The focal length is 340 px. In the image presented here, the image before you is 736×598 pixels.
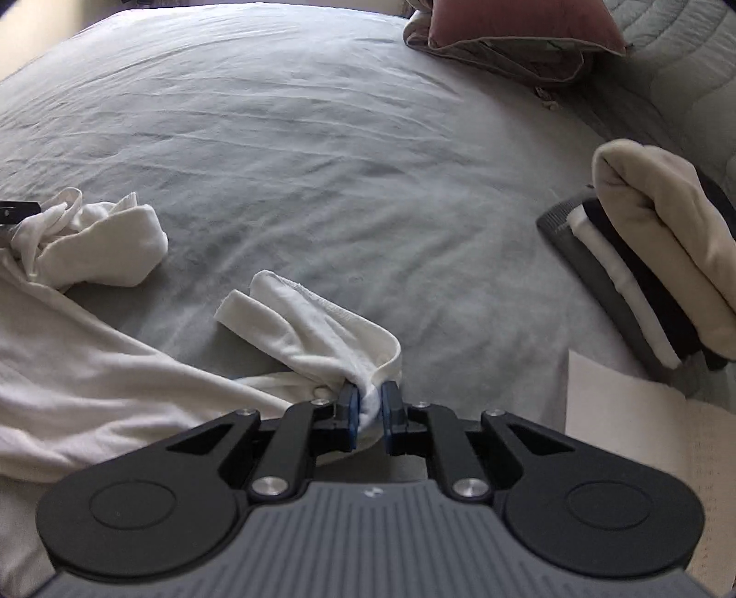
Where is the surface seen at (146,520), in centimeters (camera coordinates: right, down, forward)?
(-3.9, 3.7, 4.1)

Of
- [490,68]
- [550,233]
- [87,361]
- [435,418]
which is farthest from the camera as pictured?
[490,68]

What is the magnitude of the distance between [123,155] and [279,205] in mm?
195

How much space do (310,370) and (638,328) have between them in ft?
0.848

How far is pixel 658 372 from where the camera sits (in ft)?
0.672

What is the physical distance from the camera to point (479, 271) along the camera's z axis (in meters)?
0.242

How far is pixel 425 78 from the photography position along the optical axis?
1.592 ft

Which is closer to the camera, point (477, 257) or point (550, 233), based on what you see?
point (477, 257)

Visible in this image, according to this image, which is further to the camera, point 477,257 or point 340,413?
point 477,257

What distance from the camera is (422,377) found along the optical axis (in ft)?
0.603

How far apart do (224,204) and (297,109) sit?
0.187 meters

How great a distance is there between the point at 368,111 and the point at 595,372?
14.31 inches

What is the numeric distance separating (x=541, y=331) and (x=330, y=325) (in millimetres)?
150

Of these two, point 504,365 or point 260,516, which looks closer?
point 260,516

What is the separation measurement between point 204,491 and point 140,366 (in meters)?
0.099

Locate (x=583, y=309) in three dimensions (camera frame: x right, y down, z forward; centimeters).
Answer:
(17.5, 0.3, 24.3)

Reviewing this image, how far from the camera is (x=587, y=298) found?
9.89 inches

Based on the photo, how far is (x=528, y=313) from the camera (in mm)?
226

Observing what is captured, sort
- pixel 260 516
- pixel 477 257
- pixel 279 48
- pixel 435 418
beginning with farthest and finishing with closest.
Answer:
1. pixel 279 48
2. pixel 477 257
3. pixel 435 418
4. pixel 260 516

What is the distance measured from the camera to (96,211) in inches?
6.79

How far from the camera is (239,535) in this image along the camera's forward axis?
44 millimetres

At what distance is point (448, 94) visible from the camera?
0.455 meters

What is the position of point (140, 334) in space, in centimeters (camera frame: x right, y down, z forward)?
(-13.0, 1.6, 16.2)
